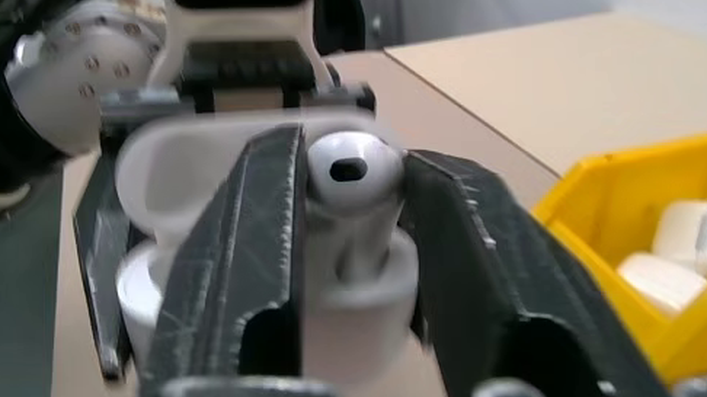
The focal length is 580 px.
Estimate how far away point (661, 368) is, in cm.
25.2
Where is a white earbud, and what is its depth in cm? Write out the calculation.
Location: (354, 170)
Edge pixels: (353, 281), (357, 133)
Apparent span = sqrt((357 - 353)^2 + (281 - 133)^2) = 148 px
Actual span ≈ 2.8 cm
Distance from the camera = focal length * actual span / apparent span = 580 * 2.8 / 148 = 11.0 cm
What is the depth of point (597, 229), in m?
0.34
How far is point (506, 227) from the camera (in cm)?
7.0
